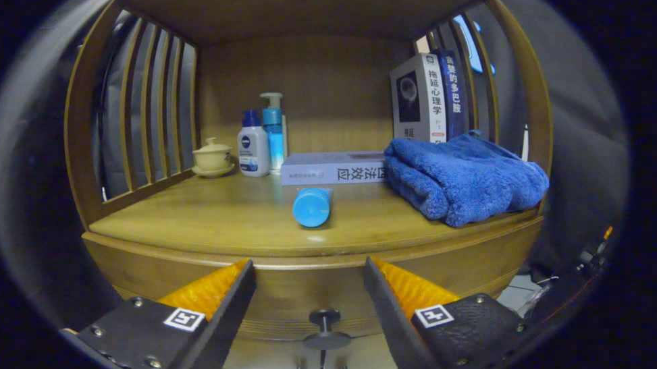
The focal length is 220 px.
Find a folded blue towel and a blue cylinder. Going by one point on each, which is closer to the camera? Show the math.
Folded blue towel: pixel (462, 180), depth ≈ 15.4 cm
Blue cylinder: pixel (312, 207), depth ≈ 17.7 cm
Comparison: 15.4 < 17.7
Answer: folded blue towel
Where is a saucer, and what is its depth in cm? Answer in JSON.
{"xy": [213, 173], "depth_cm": 39.2}
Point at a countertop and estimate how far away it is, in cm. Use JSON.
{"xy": [212, 219], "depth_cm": 20.7}
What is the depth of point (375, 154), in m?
0.426
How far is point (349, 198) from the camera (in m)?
0.263
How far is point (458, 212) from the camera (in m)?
0.151
